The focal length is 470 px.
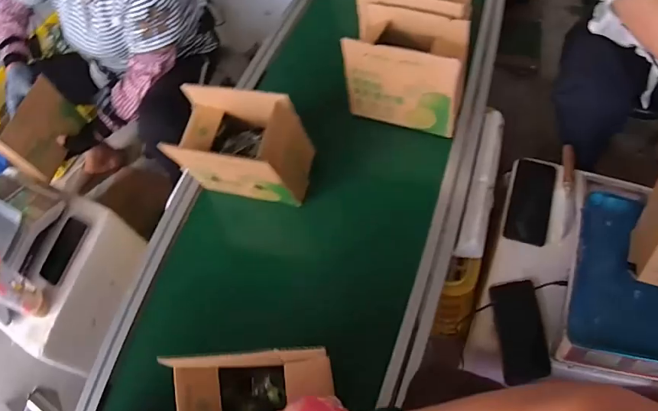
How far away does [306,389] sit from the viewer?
50.0cm

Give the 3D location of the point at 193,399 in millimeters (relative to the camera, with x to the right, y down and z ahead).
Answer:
(-161, 229, 506)

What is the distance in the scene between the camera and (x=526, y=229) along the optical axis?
3.961 ft

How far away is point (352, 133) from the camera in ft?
2.87

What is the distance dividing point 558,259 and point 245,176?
53.7 cm

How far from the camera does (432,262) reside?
0.69m

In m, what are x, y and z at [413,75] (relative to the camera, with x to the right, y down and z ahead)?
(0.129, -0.202, 0.701)

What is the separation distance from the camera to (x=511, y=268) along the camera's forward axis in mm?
748

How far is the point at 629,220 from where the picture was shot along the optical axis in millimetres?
623

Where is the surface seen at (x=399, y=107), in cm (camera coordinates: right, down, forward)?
(11.9, -16.5, 77.5)

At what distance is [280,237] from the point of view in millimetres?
845

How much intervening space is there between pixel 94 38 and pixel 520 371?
1115mm

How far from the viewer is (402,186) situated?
921 millimetres

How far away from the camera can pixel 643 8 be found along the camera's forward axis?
46.5cm
